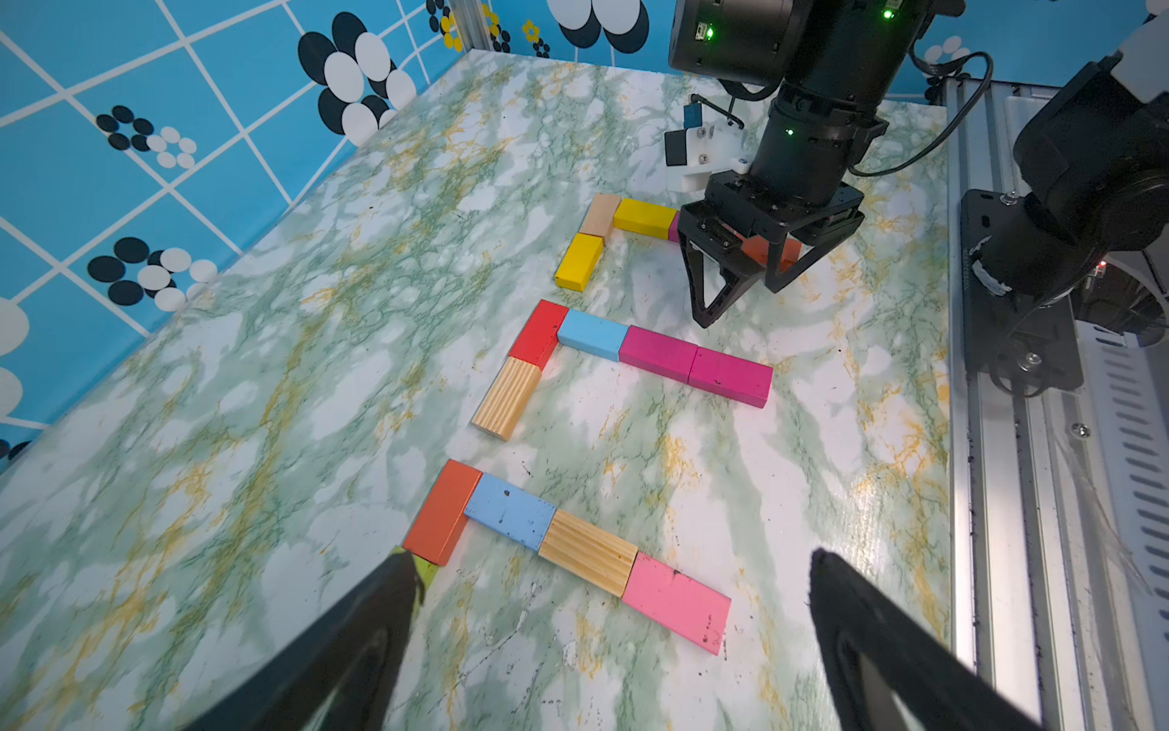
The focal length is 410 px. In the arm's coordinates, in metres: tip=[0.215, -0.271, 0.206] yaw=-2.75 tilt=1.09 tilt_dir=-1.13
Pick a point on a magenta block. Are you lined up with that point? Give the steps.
Magenta block: at (732, 376)
Where the gripper would land if lowered straight down: (634, 625)
Offset right in the image ≈ 0.084 m
Offset up in the image ≈ 0.151 m
Image right, in the arm's axes = (cos(yaw), sin(yaw)) = (cos(-2.75), sin(-2.75)) = (-0.924, -0.382)
Image up, in the arm's axes = (-sin(yaw), cos(yaw)) = (0.382, -0.924)
Move = offset right · image right + offset up · image up = 0.084 · (-0.924, -0.382) + 0.151 · (0.382, -0.924) = (-0.020, -0.172) m
Target = tip + move = (0.215, -0.271) + (-0.020, -0.172) = (0.195, -0.443) m
Length of the move = √((-0.020)² + (-0.172)²) = 0.173 m
Lined up (within 0.02 m)? 0.173 ≥ 0.02, so no
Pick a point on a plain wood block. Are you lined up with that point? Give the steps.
Plain wood block: at (582, 549)
Where the gripper would land if lowered straight down: (634, 625)
Offset right in the image ≈ -0.031 m
Offset up in the image ≈ 0.038 m
Image right, in the arm's axes = (cos(yaw), sin(yaw)) = (cos(-2.75), sin(-2.75)) = (-0.924, -0.382)
Image up, in the arm's axes = (-sin(yaw), cos(yaw)) = (0.382, -0.924)
Move = offset right · image right + offset up · image up = -0.031 · (-0.924, -0.382) + 0.038 · (0.382, -0.924) = (0.043, -0.023) m
Target = tip + move = (0.215, -0.271) + (0.043, -0.023) = (0.258, -0.294) m
Length of the move = √(0.043² + (-0.023)²) = 0.049 m
Lined up (within 0.02 m)? 0.049 ≥ 0.02, so no
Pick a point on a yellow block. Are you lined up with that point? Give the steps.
Yellow block: at (582, 257)
Where the gripper would land if lowered straight down: (634, 625)
Offset right in the image ≈ -0.037 m
Offset up in the image ≈ 0.282 m
Image right, in the arm's axes = (cos(yaw), sin(yaw)) = (cos(-2.75), sin(-2.75)) = (-0.924, -0.382)
Image up, in the arm's axes = (-sin(yaw), cos(yaw)) = (0.382, -0.924)
Move = offset right · image right + offset up · image up = -0.037 · (-0.924, -0.382) + 0.282 · (0.382, -0.924) = (0.142, -0.246) m
Target = tip + move = (0.215, -0.271) + (0.142, -0.246) = (0.357, -0.517) m
Length of the move = √(0.142² + (-0.246)²) = 0.284 m
Lined up (within 0.02 m)? 0.284 ≥ 0.02, so no
